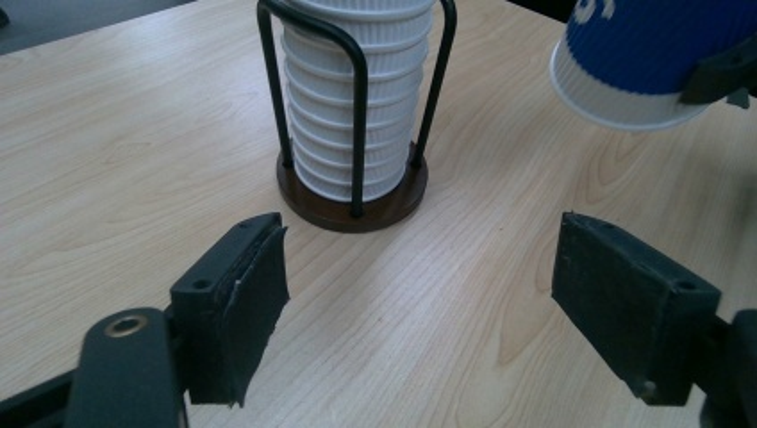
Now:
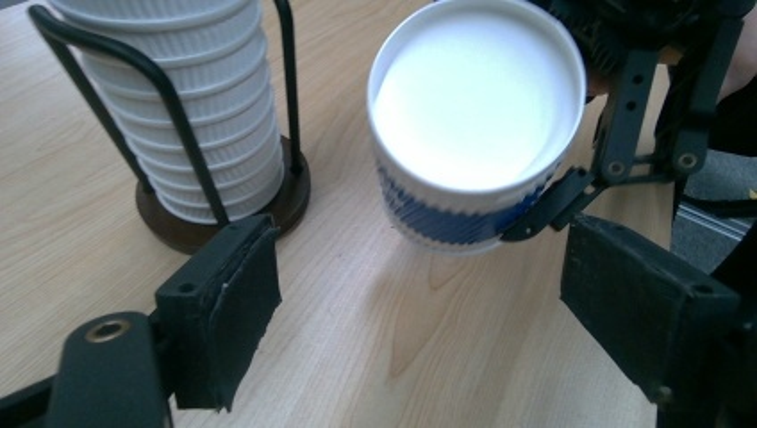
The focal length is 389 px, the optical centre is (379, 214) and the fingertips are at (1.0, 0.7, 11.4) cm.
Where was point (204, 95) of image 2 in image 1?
[379, 80]
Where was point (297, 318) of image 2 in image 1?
[405, 304]
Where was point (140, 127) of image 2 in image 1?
[314, 102]
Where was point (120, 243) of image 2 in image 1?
[260, 207]
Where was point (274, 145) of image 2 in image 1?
[408, 138]
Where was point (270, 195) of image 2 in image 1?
[394, 183]
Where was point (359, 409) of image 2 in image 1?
[468, 389]
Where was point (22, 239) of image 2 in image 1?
[182, 193]
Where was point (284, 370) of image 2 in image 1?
[392, 350]
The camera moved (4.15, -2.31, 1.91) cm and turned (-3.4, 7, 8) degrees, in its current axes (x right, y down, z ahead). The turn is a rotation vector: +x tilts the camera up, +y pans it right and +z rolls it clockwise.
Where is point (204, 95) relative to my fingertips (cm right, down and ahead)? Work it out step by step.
Match in image 1: (379, 80)
Lens distortion: small
Corrected for the turn = (379, 80) rotated by (3.4, -7, -8) degrees = (310, 57)
Disparity in x = 310 - 204 = 106 px
Pixels from centre = 310 - 379 = -69 px
Depth = (focal length * move right - pixels from centre * move ahead) / disparity = (389 * 4.15 - (-69) * 1.91) / 106 = (1614.35 - (-131.79)) / 106 = 1746.14 / 106 = 16.5 cm
Right of the camera = (x - centre x) * depth / focal length = (204 - 379) * 16.5 / 389 = -7.4 cm
Down from the camera = (y - centre y) * depth / focal length = (95 - 214) * 16.5 / 389 = -5.0 cm
Offset = (right, down, depth) - fingertips = (-7.4, -5.0, 16.5) - (1.0, 0.7, 11.4) = (-8.4, -5.7, 5.1) cm
Between the fingers? no
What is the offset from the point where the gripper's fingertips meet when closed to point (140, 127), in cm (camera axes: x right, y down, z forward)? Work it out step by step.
Match in image 1: (314, 102)
Lens distortion: small
Corrected for the turn = (314, 102) rotated by (3.4, -7, -8) degrees = (245, 87)
Disparity in x = 245 - 140 = 105 px
Pixels from centre = 245 - 379 = -134 px
Depth = (focal length * move right - pixels from centre * move ahead) / disparity = (389 * 4.15 - (-134) * 1.91) / 105 = (1614.35 - (-255.94)) / 105 = 1870.29 / 105 = 17.8 cm
Right of the camera ≈ -11.1 cm
Down from the camera ≈ -4.0 cm
Offset = (right, down, depth) - fingertips = (-11.1, -4.0, 17.8) - (1.0, 0.7, 11.4) = (-12.1, -4.7, 6.4) cm
Between the fingers? no
